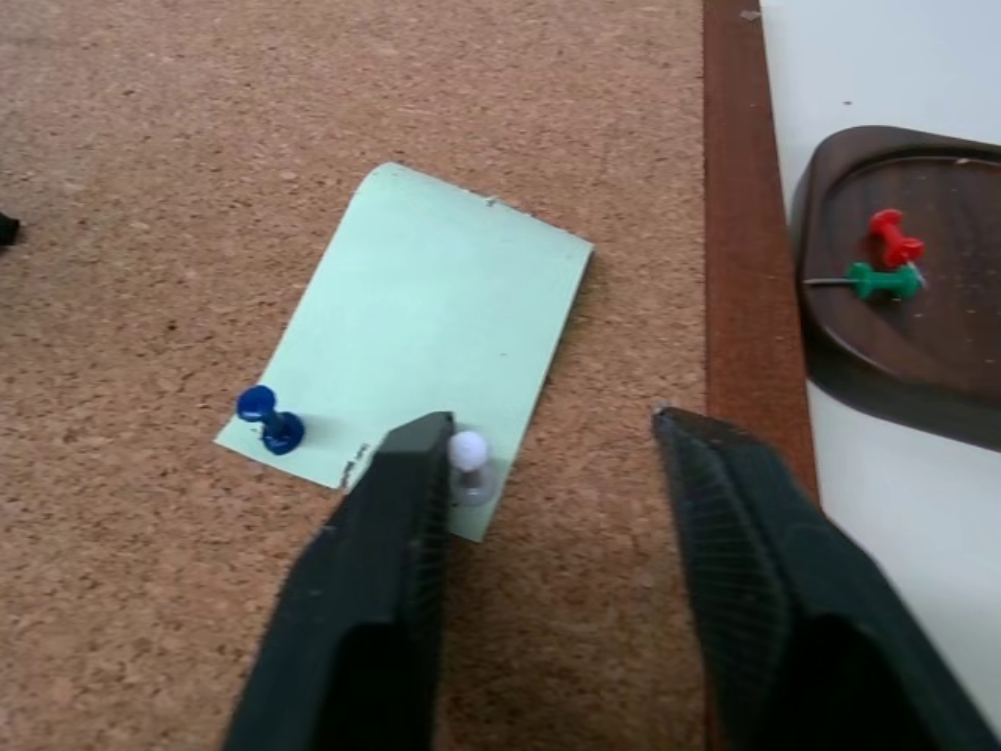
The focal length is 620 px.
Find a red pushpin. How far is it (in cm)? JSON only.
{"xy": [901, 251], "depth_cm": 13.2}
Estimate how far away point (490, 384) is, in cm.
11.2
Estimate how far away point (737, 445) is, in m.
0.079
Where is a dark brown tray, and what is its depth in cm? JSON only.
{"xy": [915, 363], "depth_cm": 11.8}
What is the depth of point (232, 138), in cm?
16.1
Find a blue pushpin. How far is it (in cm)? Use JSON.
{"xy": [283, 431], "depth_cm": 10.5}
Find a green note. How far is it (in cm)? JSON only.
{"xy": [435, 304], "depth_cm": 11.9}
